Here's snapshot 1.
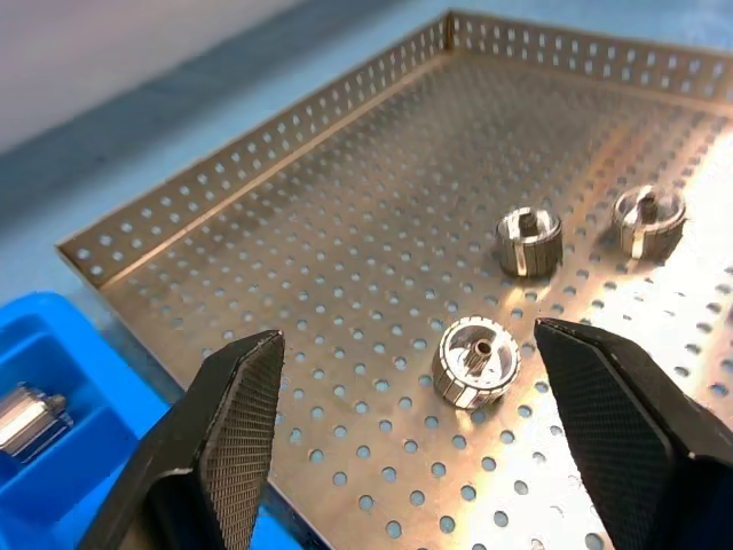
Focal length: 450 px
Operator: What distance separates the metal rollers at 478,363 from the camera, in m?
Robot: 0.207
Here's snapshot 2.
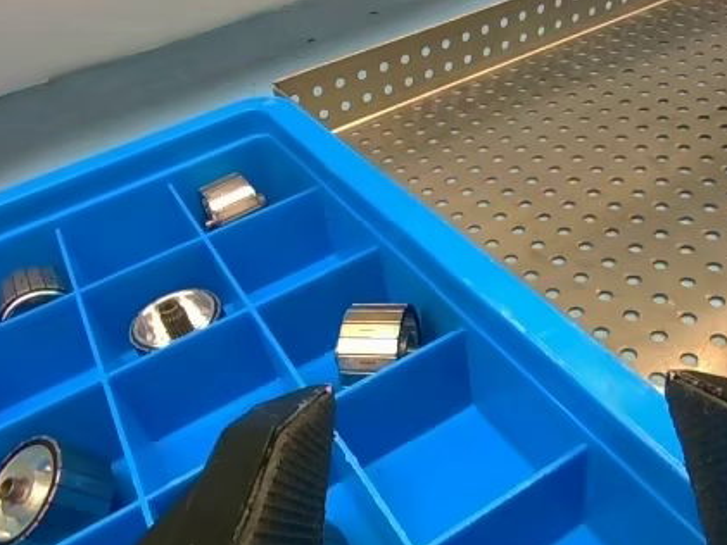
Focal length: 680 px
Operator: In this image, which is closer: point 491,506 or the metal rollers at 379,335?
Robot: point 491,506
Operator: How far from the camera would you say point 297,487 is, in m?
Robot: 0.085
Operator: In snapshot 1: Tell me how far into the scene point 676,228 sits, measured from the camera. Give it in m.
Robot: 0.238
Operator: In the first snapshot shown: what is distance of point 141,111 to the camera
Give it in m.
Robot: 0.453
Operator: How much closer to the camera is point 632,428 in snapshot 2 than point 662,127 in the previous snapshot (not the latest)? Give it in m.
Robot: 0.182
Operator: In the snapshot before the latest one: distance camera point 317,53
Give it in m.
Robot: 0.491
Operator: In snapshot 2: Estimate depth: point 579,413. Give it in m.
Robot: 0.165
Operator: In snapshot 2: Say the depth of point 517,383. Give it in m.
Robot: 0.191
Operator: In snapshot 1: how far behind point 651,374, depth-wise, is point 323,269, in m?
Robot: 0.205
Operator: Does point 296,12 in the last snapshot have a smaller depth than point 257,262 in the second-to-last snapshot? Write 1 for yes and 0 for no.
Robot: 0
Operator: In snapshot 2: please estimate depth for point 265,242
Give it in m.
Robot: 0.295
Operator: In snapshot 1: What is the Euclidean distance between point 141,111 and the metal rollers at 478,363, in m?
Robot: 0.425
